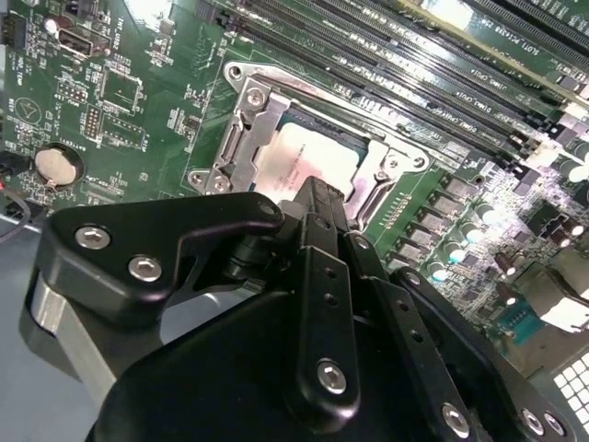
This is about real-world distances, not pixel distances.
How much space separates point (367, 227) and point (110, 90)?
14.4 cm

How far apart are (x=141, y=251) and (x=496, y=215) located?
16.9cm

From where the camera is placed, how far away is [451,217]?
0.628 feet

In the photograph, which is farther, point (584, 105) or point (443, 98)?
point (443, 98)

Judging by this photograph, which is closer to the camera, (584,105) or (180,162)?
(584,105)

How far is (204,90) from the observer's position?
16.6 centimetres

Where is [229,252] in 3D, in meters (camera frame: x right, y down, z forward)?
(-0.019, 0.010, 0.110)

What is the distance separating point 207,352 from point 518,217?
18.3 cm

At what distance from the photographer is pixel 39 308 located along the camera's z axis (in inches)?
2.94

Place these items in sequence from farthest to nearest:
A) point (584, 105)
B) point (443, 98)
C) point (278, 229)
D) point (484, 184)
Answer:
point (484, 184)
point (443, 98)
point (584, 105)
point (278, 229)

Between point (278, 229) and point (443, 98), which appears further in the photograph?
point (443, 98)

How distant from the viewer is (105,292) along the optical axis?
0.068 metres

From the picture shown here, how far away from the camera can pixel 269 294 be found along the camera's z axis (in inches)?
3.55

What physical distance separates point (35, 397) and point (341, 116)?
0.828 ft

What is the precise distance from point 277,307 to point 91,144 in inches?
5.85

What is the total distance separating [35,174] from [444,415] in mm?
216

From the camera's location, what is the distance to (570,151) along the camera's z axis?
0.557 feet

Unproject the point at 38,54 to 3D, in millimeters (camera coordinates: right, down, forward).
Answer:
(-114, -73, 162)

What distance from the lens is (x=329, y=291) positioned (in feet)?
0.288

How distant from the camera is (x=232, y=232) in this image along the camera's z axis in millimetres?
101

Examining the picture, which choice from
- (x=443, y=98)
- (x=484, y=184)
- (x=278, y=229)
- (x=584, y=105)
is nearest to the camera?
(x=278, y=229)

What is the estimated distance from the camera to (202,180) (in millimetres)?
187

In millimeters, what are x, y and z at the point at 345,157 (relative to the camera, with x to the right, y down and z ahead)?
(24, -28, 170)
